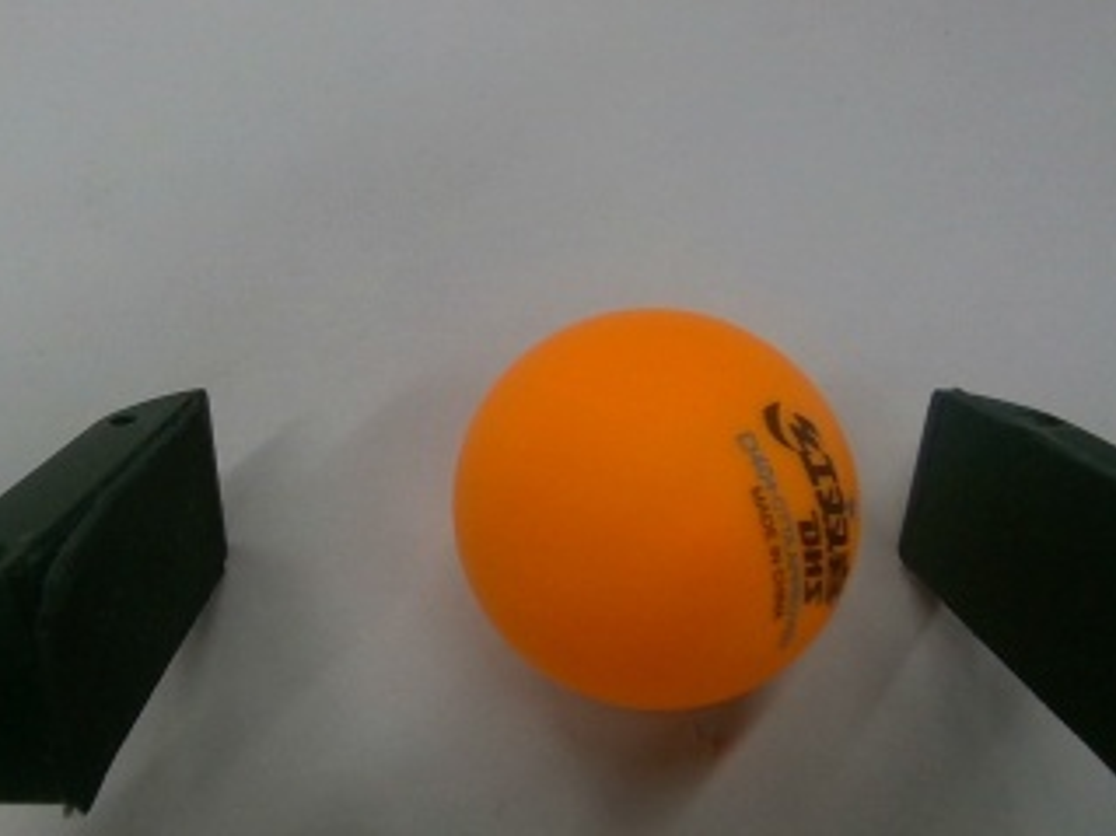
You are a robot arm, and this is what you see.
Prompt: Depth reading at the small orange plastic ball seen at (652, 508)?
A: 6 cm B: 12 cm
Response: A: 6 cm

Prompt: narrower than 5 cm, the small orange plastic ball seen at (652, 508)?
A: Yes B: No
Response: A: Yes

